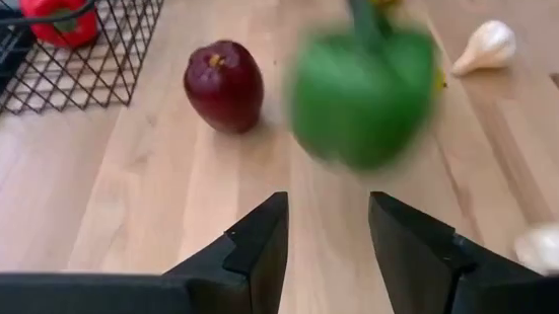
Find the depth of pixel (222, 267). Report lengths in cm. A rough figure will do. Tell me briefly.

From the lens, pixel (222, 267) is about 6 cm away.

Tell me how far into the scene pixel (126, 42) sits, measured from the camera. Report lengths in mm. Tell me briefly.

The camera is separated from pixel (126, 42) by 446 mm.

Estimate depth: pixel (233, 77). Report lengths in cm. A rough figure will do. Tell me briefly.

The range from the camera to pixel (233, 77) is 28 cm.

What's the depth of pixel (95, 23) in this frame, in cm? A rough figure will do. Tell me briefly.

In camera coordinates, pixel (95, 23) has a depth of 45 cm.

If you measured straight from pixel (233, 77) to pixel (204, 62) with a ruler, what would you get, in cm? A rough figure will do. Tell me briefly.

The actual distance between pixel (233, 77) and pixel (204, 62) is close to 3 cm.

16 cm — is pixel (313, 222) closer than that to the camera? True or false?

False

